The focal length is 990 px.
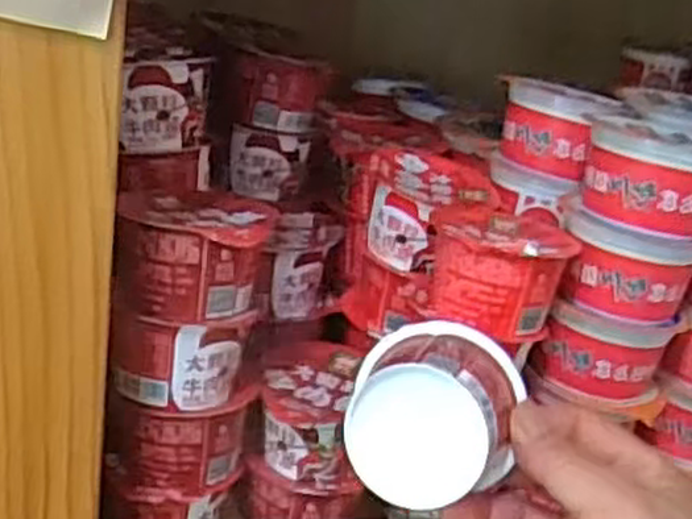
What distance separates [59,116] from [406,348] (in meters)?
0.153

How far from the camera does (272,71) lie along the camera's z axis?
537 mm

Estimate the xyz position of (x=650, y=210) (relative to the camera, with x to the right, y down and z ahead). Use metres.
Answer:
(0.136, -0.022, 0.442)

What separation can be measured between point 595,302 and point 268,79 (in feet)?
0.691

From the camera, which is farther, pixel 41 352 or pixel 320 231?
pixel 320 231

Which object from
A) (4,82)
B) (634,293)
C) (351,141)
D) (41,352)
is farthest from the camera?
(351,141)

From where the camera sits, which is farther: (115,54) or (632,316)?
(632,316)

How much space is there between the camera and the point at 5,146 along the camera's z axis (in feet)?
1.079

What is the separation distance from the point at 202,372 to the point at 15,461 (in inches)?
3.26

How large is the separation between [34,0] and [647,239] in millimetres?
284

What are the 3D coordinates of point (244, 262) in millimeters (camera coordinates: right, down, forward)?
(-42, 1, 408)

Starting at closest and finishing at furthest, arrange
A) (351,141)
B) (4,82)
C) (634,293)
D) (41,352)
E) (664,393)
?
(4,82), (41,352), (634,293), (664,393), (351,141)

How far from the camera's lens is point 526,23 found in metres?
0.940

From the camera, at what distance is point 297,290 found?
51.7cm

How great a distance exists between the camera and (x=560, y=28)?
37.62 inches

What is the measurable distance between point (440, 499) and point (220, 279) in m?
0.126

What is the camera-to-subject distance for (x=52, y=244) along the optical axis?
34.4 centimetres

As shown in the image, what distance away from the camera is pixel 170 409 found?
0.414 meters

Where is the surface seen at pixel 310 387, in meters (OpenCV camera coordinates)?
(-0.017, 0.060, 0.460)

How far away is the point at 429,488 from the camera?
0.351 metres

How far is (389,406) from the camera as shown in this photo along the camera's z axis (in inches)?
14.06

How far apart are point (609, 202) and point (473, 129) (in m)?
0.171

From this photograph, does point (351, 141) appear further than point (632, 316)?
Yes
